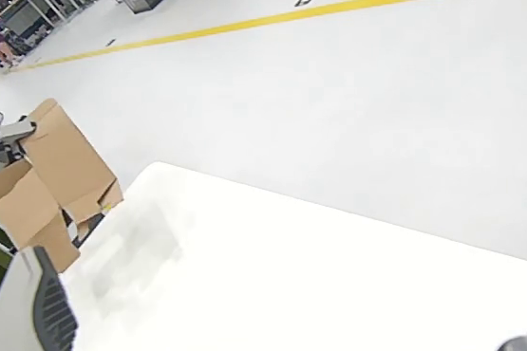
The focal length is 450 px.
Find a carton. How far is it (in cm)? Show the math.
Pixel: (62, 175)
Endpoints: (12, 240), (87, 142)
Size in pixels = √((87 - 12)² + (240 - 142)²) = 123 px
True size ≈ 16.4 cm
Depth = focal length × true size / size in pixels = 450 × 16.4 / 123 = 60.0 cm
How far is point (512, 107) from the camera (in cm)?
132.7
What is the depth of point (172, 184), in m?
0.75
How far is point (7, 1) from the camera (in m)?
4.34
